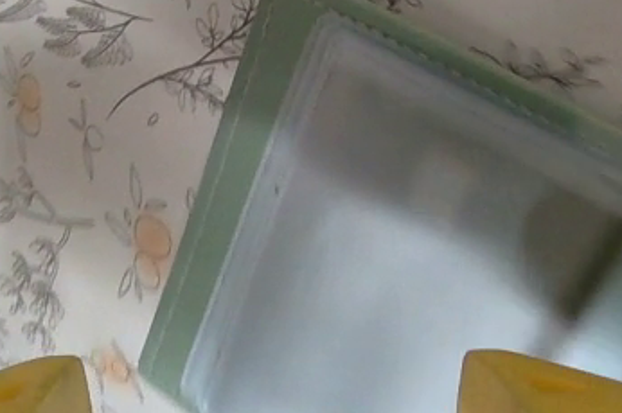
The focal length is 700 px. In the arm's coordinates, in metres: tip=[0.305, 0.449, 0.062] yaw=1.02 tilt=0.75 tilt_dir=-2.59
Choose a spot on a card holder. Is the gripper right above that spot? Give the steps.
Card holder: at (479, 300)
Going straight down, the gripper lands at: (402, 305)
Error right in the image ≈ 0.013 m
Error up in the image ≈ 0.003 m
Image right, in the arm's axes = (cos(yaw), sin(yaw)) = (cos(1.02), sin(1.02)) = (0.523, 0.852)
Image up, in the arm's axes = (-sin(yaw), cos(yaw)) = (-0.852, 0.523)
Move = error right · image right + error up · image up = 0.013 · (0.523, 0.852) + 0.003 · (-0.852, 0.523) = (0.004, 0.013) m
New position = tip + move = (0.305, 0.449) + (0.004, 0.013) = (0.309, 0.462) m
Distance to move = √(0.004² + 0.013²) = 0.014 m
Lined up (within 0.02 m)? 0.014 < 0.02, so yes
